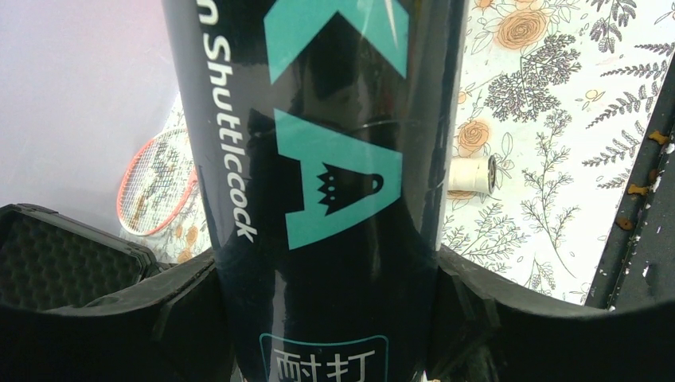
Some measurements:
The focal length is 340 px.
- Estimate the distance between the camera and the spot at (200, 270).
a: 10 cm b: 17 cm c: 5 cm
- a: 10 cm
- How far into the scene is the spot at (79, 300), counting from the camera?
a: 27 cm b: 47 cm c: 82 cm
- b: 47 cm
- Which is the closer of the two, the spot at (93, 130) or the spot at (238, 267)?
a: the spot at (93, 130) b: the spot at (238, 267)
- b: the spot at (238, 267)
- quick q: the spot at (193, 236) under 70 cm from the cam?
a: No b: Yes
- b: Yes
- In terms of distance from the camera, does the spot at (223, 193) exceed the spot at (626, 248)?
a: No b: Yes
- a: No
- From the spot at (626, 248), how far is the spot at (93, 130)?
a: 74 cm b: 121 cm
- a: 74 cm
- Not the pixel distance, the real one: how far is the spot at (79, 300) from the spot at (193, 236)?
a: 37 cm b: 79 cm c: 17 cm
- c: 17 cm
